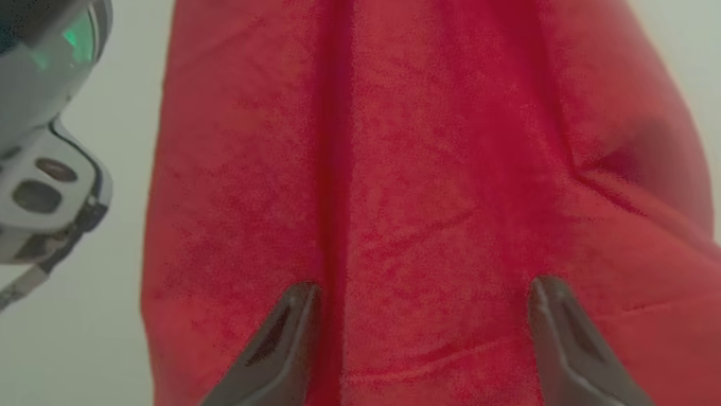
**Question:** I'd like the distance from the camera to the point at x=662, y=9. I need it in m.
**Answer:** The camera is 0.517 m from the point at x=662, y=9.

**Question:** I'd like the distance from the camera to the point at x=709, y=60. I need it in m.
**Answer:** The camera is 0.497 m from the point at x=709, y=60.

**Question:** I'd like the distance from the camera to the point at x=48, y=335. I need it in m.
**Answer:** The camera is 0.728 m from the point at x=48, y=335.

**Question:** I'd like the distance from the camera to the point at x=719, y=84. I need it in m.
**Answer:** The camera is 0.495 m from the point at x=719, y=84.

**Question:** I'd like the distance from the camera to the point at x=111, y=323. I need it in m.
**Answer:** The camera is 0.782 m from the point at x=111, y=323.

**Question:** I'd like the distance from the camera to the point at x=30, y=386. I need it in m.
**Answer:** The camera is 0.714 m from the point at x=30, y=386.

